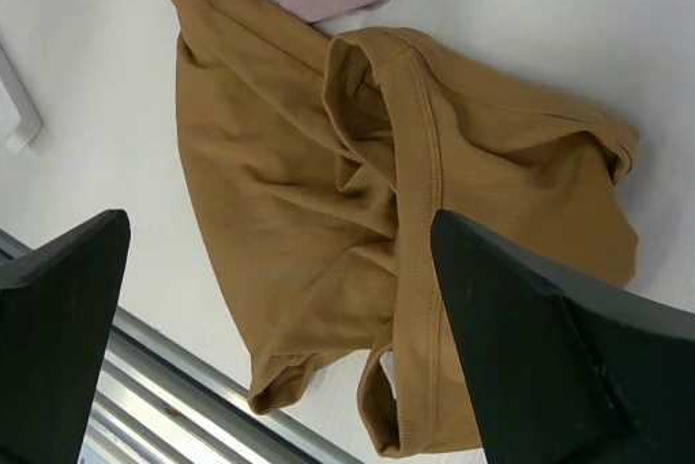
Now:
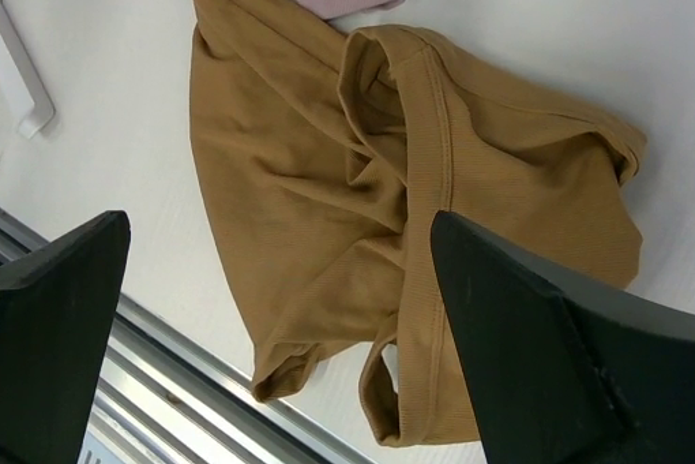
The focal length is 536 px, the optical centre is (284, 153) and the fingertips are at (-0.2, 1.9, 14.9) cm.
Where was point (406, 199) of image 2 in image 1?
[396, 205]
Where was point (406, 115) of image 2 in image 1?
[392, 120]
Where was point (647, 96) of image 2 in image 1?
[640, 90]
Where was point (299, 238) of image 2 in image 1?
[291, 246]
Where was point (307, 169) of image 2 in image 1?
[297, 176]
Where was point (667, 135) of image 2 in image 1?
[661, 130]
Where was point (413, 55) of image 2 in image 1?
[396, 58]
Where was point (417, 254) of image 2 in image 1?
[410, 261]
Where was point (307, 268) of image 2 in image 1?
[300, 276]
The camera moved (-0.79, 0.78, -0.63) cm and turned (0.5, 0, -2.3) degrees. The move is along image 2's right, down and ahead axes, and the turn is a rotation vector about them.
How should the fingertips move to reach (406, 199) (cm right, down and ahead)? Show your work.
Same point in image 1: (396, 205)
Lens distortion: small
With the camera's turn undone = (396, 205) rotated by (-0.5, 0, 2.3) degrees = (394, 214)
Disparity in y = 214 - 199 = 15 px
Pixels from centre = 214 - 153 = 61 px
Depth = (focal length * move down - pixels from centre * move ahead) / disparity = (536 * 0.78 - 61 * (-0.63)) / 15 = (418.08 - (-38.43)) / 15 = 456.51 / 15 = 30.4 cm
Right of the camera = (x - centre x) * depth / focal length = (406 - 284) * 30.4 / 536 = 6.9 cm
Down from the camera = (y - centre y) * depth / focal length = (199 - 153) * 30.4 / 536 = 2.6 cm
Offset = (right, down, depth) - fingertips = (6.9, 2.6, 30.4) - (-0.2, 1.9, 14.9) = (7.1, 0.7, 15.5) cm
Between the fingers? no
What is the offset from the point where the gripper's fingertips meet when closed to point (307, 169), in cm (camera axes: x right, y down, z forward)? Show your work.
Same point in image 1: (297, 176)
Lens distortion: small
With the camera's turn undone = (297, 176) rotated by (-0.5, 0, 2.3) degrees = (296, 181)
Disparity in y = 181 - 169 = 12 px
Pixels from centre = 181 - 153 = 28 px
Depth = (focal length * move down - pixels from centre * move ahead) / disparity = (536 * 0.78 - 28 * (-0.63)) / 12 = (418.08 - (-17.64)) / 12 = 435.72 / 12 = 36.3 cm
Right of the camera = (x - centre x) * depth / focal length = (307 - 284) * 36.3 / 536 = 1.6 cm
Down from the camera = (y - centre y) * depth / focal length = (169 - 153) * 36.3 / 536 = 1.1 cm
Offset = (right, down, depth) - fingertips = (1.6, 1.1, 36.3) - (-0.2, 1.9, 14.9) = (1.8, -0.8, 21.4) cm
Between the fingers? no
